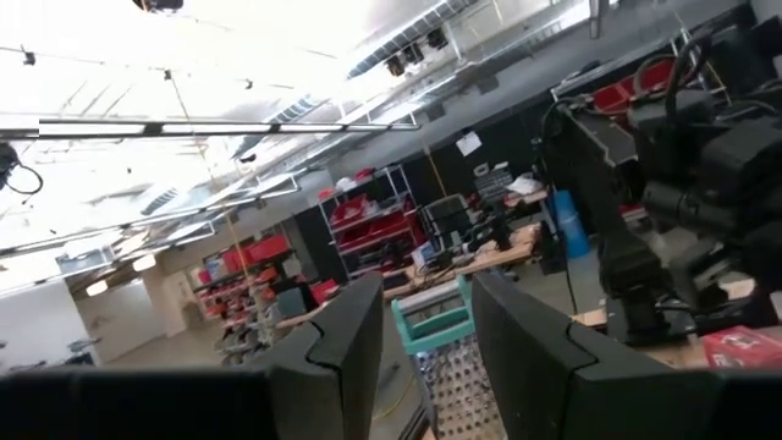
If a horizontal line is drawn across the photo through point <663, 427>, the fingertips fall above it.
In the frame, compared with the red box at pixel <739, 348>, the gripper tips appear higher.
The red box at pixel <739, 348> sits 16.3 inches from the gripper's fingertips.
